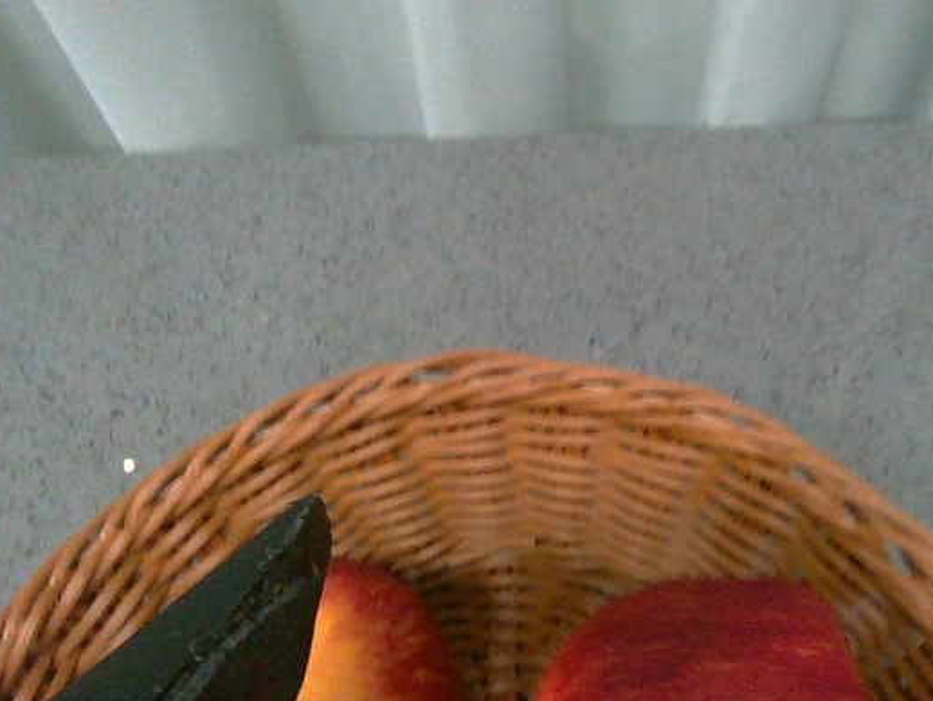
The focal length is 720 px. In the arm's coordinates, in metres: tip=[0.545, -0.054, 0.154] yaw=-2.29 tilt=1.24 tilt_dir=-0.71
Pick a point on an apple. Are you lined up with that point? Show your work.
Apple: at (694, 678)
Where the gripper would land if lowered straight down: (606, 627)
Error right in the image ≈ 0.014 m
Error up in the image ≈ -0.010 m
Image right, in the arm's axes = (cos(yaw), sin(yaw)) = (cos(-2.29), sin(-2.29)) = (-0.659, -0.752)
Image up, in the arm's axes = (-sin(yaw), cos(yaw)) = (0.752, -0.659)
Move = error right × image right + error up × image up = 0.014 × (-0.659, -0.752) + (-0.010) × (0.752, -0.659) = (-0.017, -0.004) m
Goal = tip + move = (0.545, -0.054) + (-0.017, -0.004) = (0.528, -0.058) m
Length of the move = √((-0.017)² + (-0.004)²) = 0.017 m
Lined up (within 0.02 m)? 0.017 < 0.02, so yes
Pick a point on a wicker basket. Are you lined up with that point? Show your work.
Wicker basket: at (530, 489)
Where the gripper would land if lowered straight down: (606, 627)
Error right in the image ≈ -0.017 m
Error up in the image ≈ 0.049 m
Image right, in the arm's axes = (cos(yaw), sin(yaw)) = (cos(-2.29), sin(-2.29)) = (-0.659, -0.752)
Image up, in the arm's axes = (-sin(yaw), cos(yaw)) = (0.752, -0.659)
Move = error right × image right + error up × image up = -0.017 × (-0.659, -0.752) + 0.049 × (0.752, -0.659) = (0.048, -0.020) m
Goal = tip + move = (0.545, -0.054) + (0.048, -0.020) = (0.593, -0.074) m
Length of the move = √(0.048² + (-0.020)²) = 0.052 m
Lined up (within 0.02 m)? 0.052 ≥ 0.02, so no
